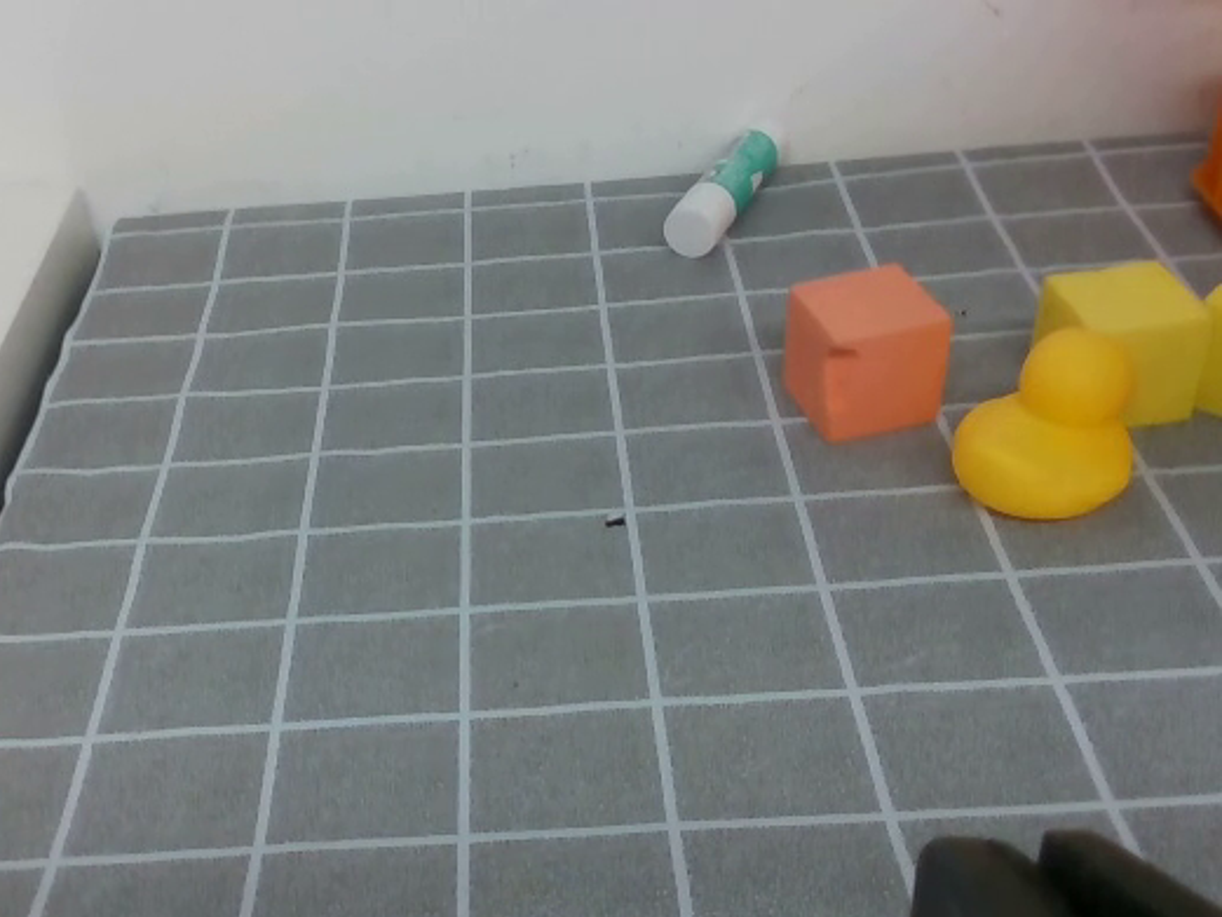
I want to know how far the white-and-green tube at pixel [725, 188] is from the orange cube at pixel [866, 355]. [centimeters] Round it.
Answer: 16 cm
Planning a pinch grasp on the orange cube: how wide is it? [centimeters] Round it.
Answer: 6 cm
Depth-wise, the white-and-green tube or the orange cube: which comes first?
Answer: the orange cube
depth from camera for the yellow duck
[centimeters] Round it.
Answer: 41 cm
